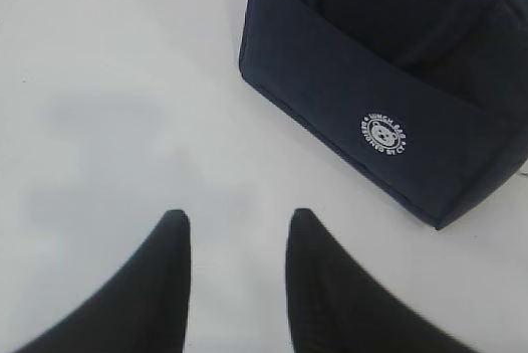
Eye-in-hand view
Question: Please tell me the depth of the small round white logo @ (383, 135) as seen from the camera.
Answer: Roughly 330mm

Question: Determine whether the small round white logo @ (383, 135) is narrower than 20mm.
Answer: No

